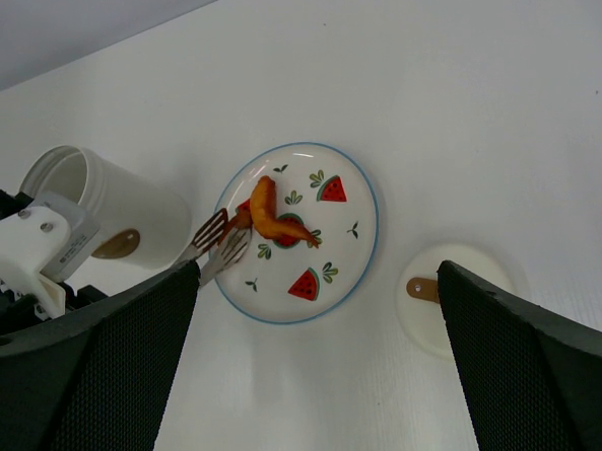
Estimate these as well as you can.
is the food at (x=269, y=227) left of the jaws
Return JSON. Answer: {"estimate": true}
Along the gripper's forward direction, how far do the fingertips have left to the food at (x=269, y=227) in mm? Return JSON. Answer: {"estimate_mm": 186}
The watermelon-print plate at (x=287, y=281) is to the right of the end effector, true? Return JSON. Answer: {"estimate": false}
What's the approach distance from the fingertips to the watermelon-print plate in mm? Return JSON. Answer: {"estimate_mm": 137}
